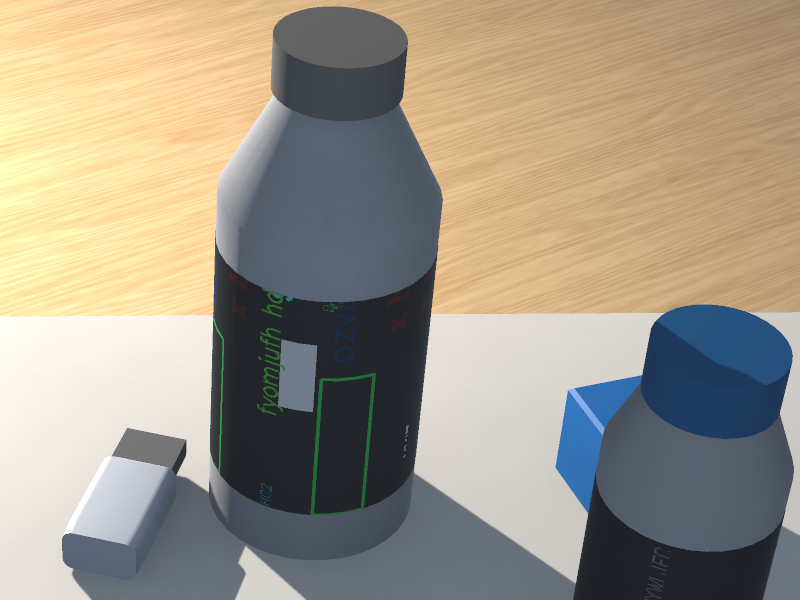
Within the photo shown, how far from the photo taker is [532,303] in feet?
3.75

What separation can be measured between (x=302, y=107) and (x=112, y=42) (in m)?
0.99

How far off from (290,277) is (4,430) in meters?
0.12

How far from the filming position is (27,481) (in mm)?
488

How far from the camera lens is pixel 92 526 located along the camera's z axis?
458 mm

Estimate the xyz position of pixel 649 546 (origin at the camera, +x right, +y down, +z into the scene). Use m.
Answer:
(0.053, 0.053, 0.403)

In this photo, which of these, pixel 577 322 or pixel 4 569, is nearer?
pixel 4 569

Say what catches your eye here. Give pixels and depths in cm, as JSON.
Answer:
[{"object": "plug", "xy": [124, 506], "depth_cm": 46.5}]

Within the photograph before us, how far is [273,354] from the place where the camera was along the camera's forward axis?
438 millimetres

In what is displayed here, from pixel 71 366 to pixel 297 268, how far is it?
129 millimetres

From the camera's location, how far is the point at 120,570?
1.506 ft

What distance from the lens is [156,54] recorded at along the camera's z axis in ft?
4.49

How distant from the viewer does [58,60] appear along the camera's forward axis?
4.432 feet

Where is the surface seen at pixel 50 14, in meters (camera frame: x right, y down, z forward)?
(-0.261, -0.213, 1.409)

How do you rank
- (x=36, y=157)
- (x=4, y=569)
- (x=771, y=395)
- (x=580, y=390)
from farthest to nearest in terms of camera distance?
(x=36, y=157)
(x=580, y=390)
(x=4, y=569)
(x=771, y=395)

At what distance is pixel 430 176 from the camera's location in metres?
0.44

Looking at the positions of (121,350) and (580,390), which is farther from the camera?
(121,350)
